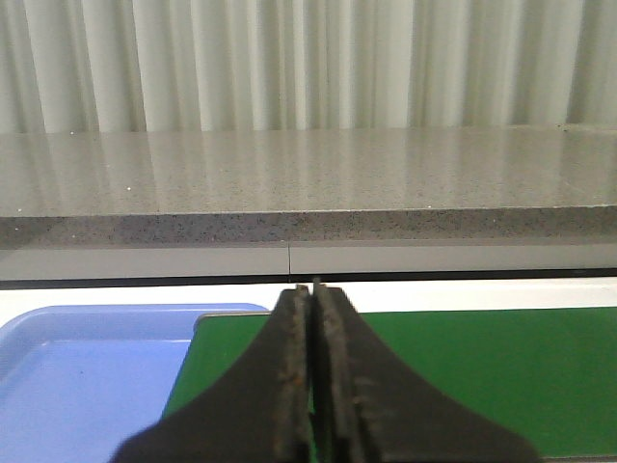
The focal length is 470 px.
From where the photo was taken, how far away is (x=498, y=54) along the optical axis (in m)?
1.00

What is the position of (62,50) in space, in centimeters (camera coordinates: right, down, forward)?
(-52.5, -33.8, 101.3)

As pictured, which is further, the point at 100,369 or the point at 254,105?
the point at 254,105

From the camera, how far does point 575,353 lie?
0.34m

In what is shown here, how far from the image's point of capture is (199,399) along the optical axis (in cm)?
6.8

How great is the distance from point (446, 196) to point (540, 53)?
600 millimetres

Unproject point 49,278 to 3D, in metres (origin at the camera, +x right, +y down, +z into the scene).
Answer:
(-0.322, 0.085, 0.592)

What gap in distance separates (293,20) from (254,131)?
0.818ft

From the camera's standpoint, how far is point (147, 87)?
103.6 centimetres

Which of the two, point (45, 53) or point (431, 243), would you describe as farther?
point (45, 53)

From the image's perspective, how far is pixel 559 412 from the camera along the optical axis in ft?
0.93

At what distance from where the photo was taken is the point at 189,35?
1.00m

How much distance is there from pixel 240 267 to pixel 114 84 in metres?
0.66

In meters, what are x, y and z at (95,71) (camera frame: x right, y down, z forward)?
(-0.455, -0.295, 1.018)

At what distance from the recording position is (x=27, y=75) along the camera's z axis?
3.355 ft

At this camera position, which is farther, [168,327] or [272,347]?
[168,327]

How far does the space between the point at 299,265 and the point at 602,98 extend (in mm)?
850

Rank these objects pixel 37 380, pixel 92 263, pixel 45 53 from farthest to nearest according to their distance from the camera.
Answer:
pixel 45 53, pixel 92 263, pixel 37 380

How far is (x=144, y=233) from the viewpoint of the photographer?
57.0 centimetres

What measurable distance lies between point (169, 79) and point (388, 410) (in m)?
1.06

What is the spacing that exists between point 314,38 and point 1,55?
2.177 ft

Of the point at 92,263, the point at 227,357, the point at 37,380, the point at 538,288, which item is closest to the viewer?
the point at 227,357

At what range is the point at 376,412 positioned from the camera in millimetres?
64
